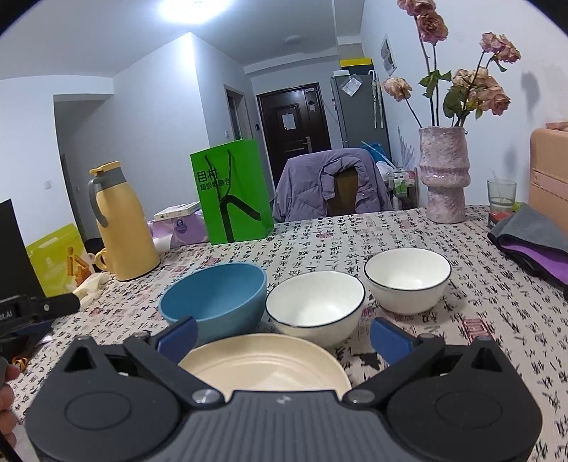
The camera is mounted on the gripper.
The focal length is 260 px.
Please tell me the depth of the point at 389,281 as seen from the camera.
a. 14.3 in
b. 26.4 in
a
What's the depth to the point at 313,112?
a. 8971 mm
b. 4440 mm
b
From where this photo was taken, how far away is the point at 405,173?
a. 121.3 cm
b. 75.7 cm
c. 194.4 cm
c
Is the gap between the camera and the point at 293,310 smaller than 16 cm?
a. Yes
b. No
b
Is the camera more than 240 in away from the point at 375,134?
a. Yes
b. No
b
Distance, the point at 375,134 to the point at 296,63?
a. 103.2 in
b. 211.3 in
a
